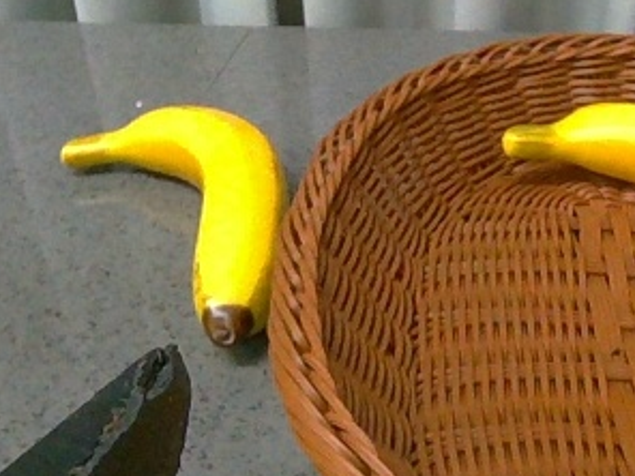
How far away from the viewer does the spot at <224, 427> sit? Around 12.3 in.
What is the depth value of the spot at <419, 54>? Around 22.9 in.
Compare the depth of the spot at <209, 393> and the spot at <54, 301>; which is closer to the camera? The spot at <209, 393>.
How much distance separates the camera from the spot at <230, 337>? Around 12.9 in.
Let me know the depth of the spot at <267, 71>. Around 22.6 in.
